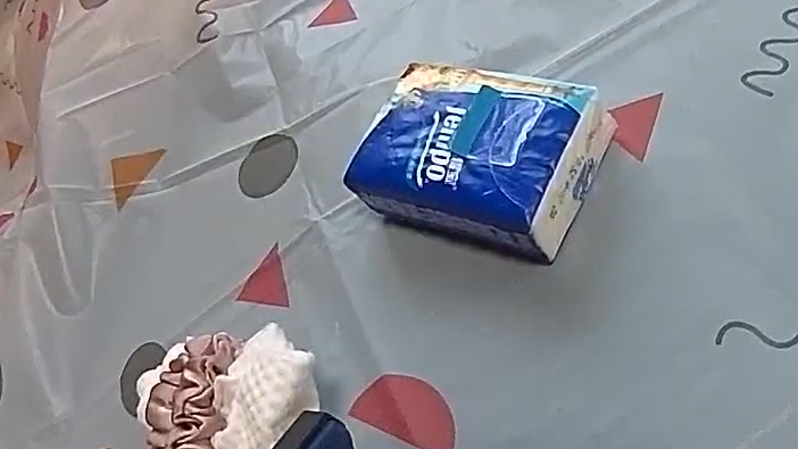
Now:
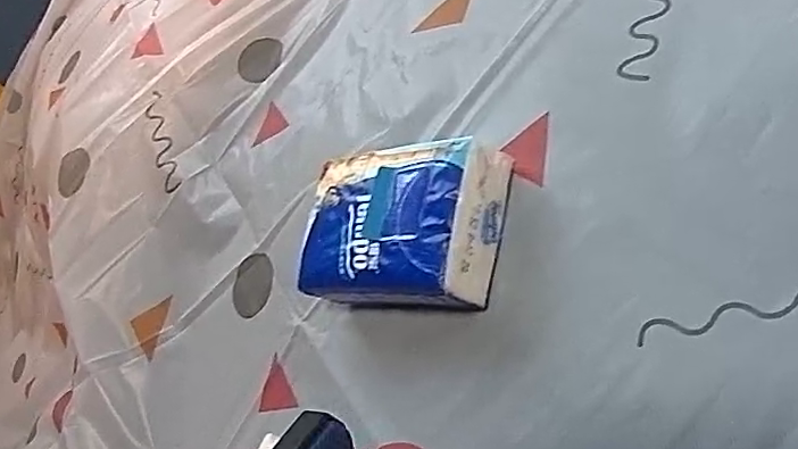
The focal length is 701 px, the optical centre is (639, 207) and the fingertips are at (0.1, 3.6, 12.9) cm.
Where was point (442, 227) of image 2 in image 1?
[543, 165]
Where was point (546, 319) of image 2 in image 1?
[618, 293]
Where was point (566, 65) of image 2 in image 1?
[689, 55]
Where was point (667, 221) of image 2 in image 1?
[769, 232]
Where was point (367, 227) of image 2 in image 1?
[454, 140]
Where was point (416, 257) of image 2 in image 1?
[506, 186]
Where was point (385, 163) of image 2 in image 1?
[489, 83]
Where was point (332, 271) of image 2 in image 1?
[396, 172]
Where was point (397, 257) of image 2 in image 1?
[483, 180]
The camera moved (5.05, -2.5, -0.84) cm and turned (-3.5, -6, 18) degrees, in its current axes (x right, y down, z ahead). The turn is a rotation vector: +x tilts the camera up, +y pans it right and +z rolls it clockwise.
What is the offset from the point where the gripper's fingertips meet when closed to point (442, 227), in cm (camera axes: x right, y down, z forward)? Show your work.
Same point in image 1: (543, 165)
Lens distortion: small
Corrected for the turn = (543, 165) rotated by (3.5, 6, -18) degrees = (601, 143)
Disparity in x = 601 − 442 = 159 px
Pixels from centre = 601 − 639 = -38 px
Depth = (focal length × move right − pixels from centre × move ahead) ÷ disparity = (701 × 5.05 − (-38) × (-0.84)) ÷ 159 = (3540.05 − 31.92) ÷ 159 = 3508.13 ÷ 159 = 22.1 cm
Right of the camera ≈ -6.4 cm
Down from the camera ≈ 0.6 cm
From the fingertips = (right, down, depth) − fingertips = (-6.4, 0.6, 22.1) − (0.1, 3.6, 12.9) = (-6.5, -3.0, 9.2) cm
Between the fingers? no
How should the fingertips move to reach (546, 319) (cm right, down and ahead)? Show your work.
Same point in image 1: (618, 293)
Lens distortion: small
Corrected for the turn = (618, 293) rotated by (3.5, 6, -18) degrees = (711, 242)
Disparity in x = 711 − 546 = 165 px
Pixels from centre = 711 − 639 = 72 px
Depth = (focal length × move right − pixels from centre × move ahead) ÷ disparity = (701 × 5.05 − 72 × (-0.84)) ÷ 165 = (3540.05 − (-60.48)) ÷ 165 = 3600.53 ÷ 165 = 21.8 cm
Right of the camera = (x − centre x) × depth ÷ focal length = (546 − 639) × 21.8 ÷ 701 = -2.9 cm
Down from the camera = (y − centre y) × depth ÷ focal length = (319 − 207) × 21.8 ÷ 701 = 3.5 cm
From the fingertips = (right, down, depth) − fingertips = (-2.9, 3.5, 21.8) − (0.1, 3.6, 12.9) = (-3.0, -0.1, 8.9) cm
Between the fingers? no
